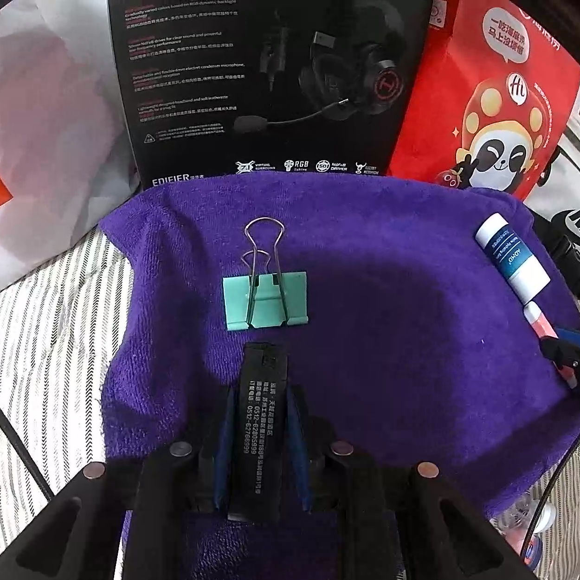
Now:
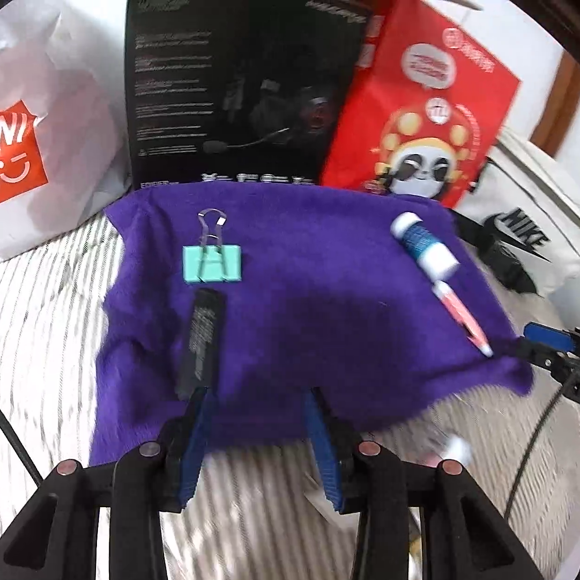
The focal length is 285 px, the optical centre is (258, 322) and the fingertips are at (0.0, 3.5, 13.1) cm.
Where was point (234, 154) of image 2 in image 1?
[274, 135]
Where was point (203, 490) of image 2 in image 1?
out of view
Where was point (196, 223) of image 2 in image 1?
[238, 235]
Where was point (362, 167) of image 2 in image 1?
[439, 154]
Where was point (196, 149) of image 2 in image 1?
[223, 129]
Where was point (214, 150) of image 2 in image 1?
[249, 128]
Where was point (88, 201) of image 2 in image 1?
[80, 212]
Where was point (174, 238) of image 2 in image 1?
[204, 255]
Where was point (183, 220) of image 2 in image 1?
[216, 229]
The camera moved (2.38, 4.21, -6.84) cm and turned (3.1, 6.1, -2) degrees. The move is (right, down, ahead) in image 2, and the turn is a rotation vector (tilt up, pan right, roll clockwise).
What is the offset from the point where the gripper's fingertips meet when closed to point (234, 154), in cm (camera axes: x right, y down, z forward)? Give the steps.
In image 1: (274, 135)
Lens distortion: too large to triangulate
Estimated depth ≈ 24.8 cm
Right of the camera ≈ -2.5 cm
Down from the camera ≈ -16.7 cm
Offset = (right, down, depth) − fingertips = (-2.5, -16.7, 24.8) − (0.0, 3.5, 13.1) = (-2.5, -20.2, 11.7) cm
If I closed now, would that point be between the fingertips? no
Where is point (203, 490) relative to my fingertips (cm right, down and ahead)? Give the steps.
In image 1: out of view, so can't triangulate
Estimated depth ≈ 14.2 cm
Right of the camera ≈ -3.2 cm
Down from the camera ≈ 9.7 cm
Offset = (right, down, depth) − fingertips = (-3.2, 9.7, 14.2) − (0.0, 3.5, 13.1) = (-3.2, 6.2, 1.1) cm
If I closed now, would that point be between the fingertips? no
